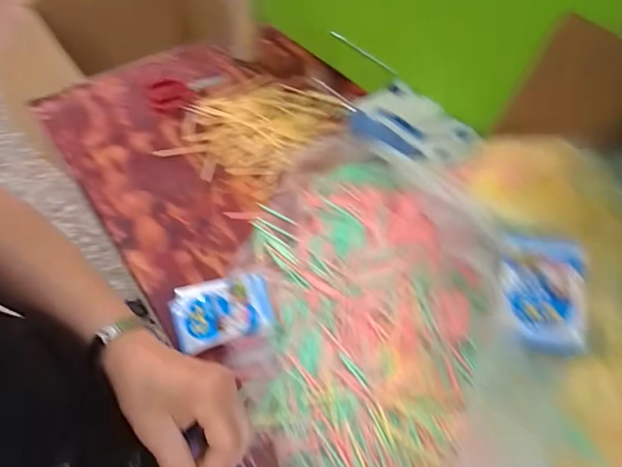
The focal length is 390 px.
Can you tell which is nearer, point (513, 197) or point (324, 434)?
point (324, 434)

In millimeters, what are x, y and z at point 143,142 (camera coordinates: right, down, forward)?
(-277, -151, 645)

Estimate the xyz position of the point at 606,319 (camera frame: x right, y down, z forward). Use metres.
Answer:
(0.295, 0.085, 0.388)

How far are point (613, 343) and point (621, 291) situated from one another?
5.7 centimetres

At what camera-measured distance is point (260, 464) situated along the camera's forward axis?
1.303ft

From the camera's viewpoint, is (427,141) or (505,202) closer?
(505,202)

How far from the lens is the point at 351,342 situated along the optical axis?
0.457 metres

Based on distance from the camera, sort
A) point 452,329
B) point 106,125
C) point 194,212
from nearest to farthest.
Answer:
point 452,329, point 194,212, point 106,125

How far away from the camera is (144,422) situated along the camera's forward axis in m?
0.264

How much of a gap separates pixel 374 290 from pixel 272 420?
0.187 meters

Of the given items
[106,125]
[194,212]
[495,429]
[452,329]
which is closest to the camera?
[495,429]

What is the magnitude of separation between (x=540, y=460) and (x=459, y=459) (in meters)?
0.069

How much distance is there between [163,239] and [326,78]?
439 millimetres

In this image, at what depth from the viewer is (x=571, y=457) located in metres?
0.344

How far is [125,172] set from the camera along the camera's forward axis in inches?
23.82

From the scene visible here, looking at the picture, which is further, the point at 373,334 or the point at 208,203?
the point at 208,203

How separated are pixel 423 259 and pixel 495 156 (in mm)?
163

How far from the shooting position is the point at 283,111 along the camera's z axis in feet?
2.212

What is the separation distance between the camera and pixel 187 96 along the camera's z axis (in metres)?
0.694

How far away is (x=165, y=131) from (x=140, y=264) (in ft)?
0.821

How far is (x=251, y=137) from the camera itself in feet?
2.095

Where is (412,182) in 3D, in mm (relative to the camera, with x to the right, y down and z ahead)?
(130, -65, 502)

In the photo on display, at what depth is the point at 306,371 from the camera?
1.421 feet
